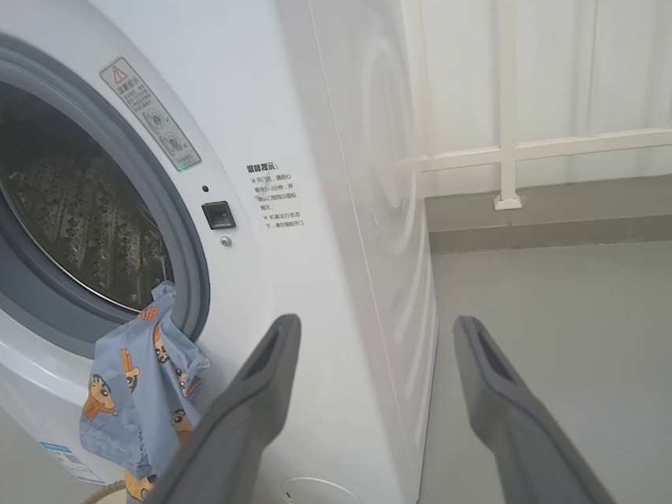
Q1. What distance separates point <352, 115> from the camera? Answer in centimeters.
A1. 33.6 centimetres.

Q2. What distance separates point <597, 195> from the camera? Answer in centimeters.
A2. 108.0 centimetres.

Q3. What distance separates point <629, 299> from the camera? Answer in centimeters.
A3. 77.7 centimetres.

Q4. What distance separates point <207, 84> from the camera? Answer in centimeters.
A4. 25.5 centimetres.

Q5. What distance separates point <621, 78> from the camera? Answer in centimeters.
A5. 95.5 centimetres.

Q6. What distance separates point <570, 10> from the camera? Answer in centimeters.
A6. 93.7 centimetres.

